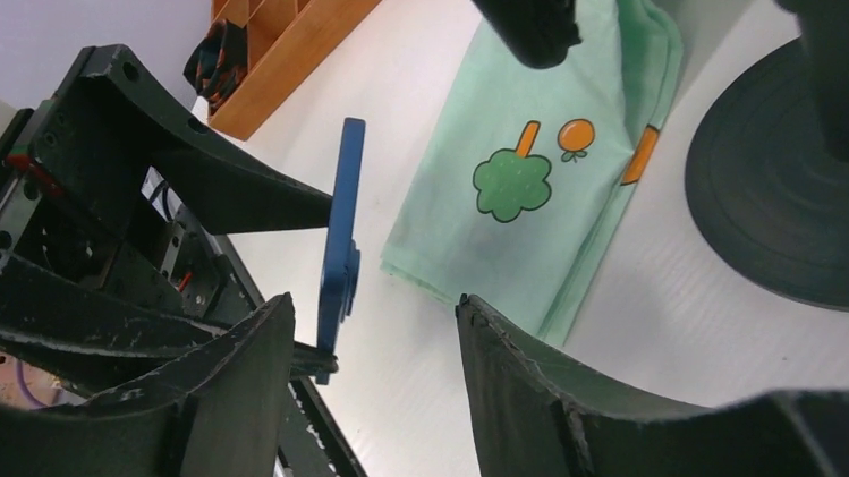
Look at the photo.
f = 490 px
The gap between the jaw tips and the soft mint cloth near (549, 168) is about 17 centimeters.
